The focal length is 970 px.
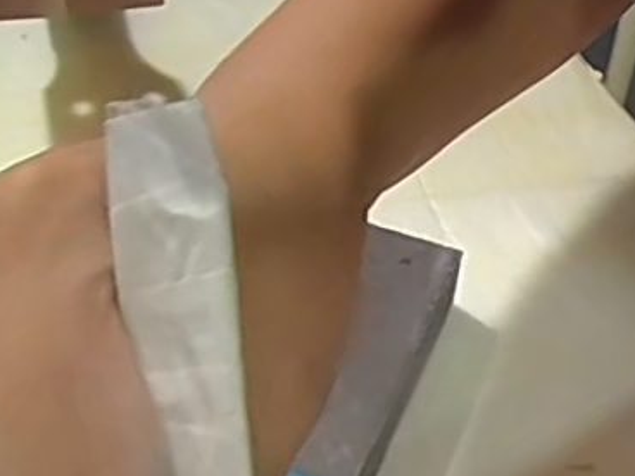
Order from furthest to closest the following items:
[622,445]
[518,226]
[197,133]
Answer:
[518,226], [622,445], [197,133]

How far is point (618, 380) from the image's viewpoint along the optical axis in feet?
1.023

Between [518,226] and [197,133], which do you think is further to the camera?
[518,226]

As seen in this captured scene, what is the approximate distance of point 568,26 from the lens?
0.267m

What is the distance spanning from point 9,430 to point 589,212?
0.301 meters

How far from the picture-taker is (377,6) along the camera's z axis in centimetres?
21.5

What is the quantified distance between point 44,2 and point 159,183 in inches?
9.40

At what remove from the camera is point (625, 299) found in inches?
13.46

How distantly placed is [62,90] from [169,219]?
329 millimetres

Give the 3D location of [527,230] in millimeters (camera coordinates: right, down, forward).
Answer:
(77, -3, 361)

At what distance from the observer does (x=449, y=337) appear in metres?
0.321

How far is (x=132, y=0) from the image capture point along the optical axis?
338 millimetres

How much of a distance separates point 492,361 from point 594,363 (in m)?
0.033

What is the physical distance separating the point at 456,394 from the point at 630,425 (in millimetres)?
52

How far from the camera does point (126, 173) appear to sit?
11.4 cm

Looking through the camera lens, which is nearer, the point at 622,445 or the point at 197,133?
the point at 197,133

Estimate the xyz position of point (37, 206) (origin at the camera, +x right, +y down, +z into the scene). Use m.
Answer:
(-0.035, -0.004, 0.122)

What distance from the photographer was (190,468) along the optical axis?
115mm

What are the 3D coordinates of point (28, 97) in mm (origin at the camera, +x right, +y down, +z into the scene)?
(-127, -62, 425)

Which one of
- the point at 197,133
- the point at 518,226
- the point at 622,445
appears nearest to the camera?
the point at 197,133

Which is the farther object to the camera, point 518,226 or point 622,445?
point 518,226

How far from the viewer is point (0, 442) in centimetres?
10.8

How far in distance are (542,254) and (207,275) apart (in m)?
0.262
